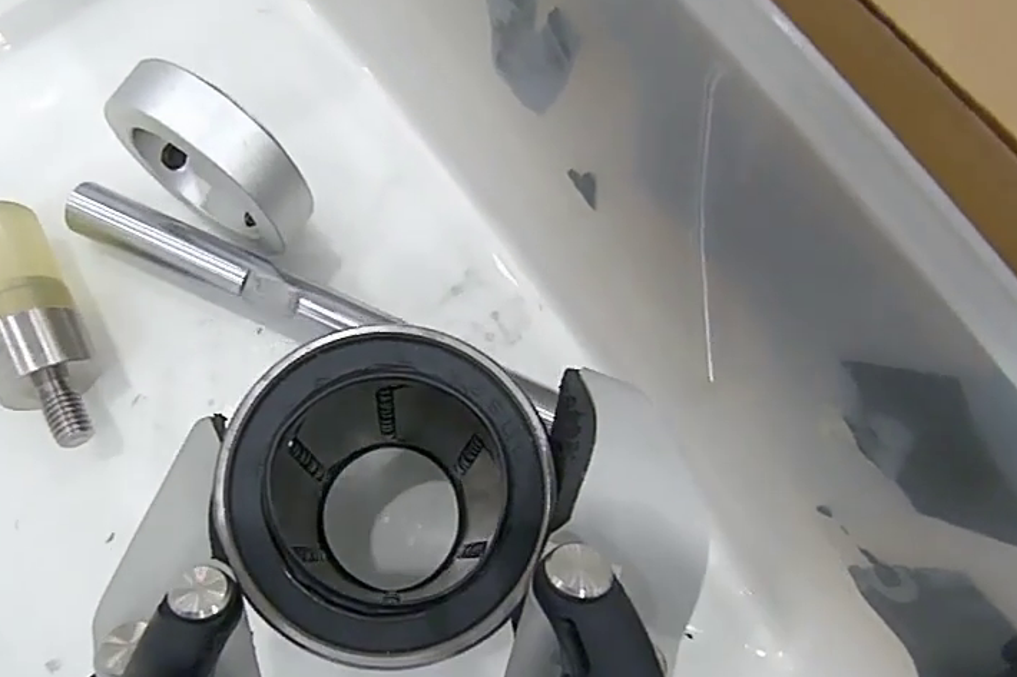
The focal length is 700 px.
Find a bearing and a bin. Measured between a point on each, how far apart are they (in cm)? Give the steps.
Bearing: at (262, 538), depth ≈ 10.2 cm
Bin: at (964, 324), depth ≈ 8.2 cm
Gap across the image ≈ 9.6 cm
Depth gap = 10.2 − 8.2 = 2.0 cm
Distance = √(gap across the image² + depth gap²) = √(9.6² + 2.0²) = 9.8 cm
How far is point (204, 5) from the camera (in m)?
0.191
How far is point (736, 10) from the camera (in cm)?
8.6
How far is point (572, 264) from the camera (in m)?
0.162
